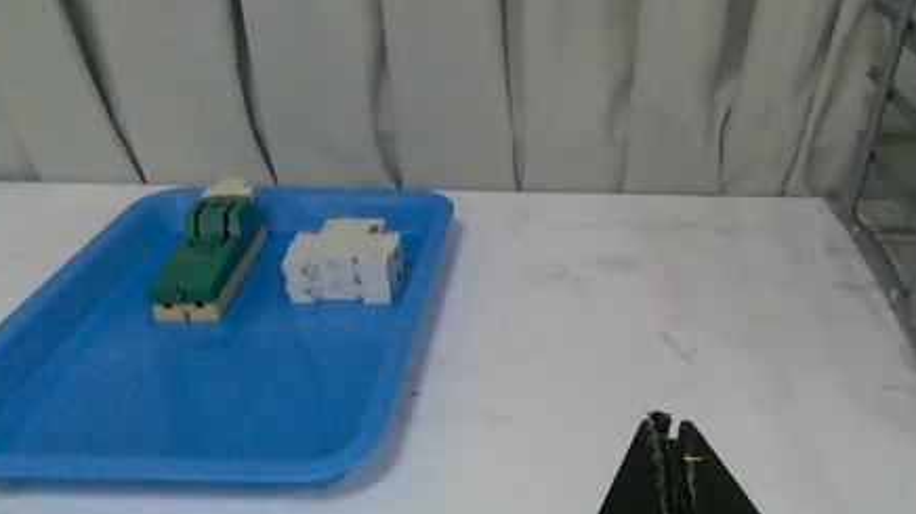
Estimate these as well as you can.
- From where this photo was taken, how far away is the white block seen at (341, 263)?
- 57.8 centimeters
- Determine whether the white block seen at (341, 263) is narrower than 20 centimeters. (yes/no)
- yes
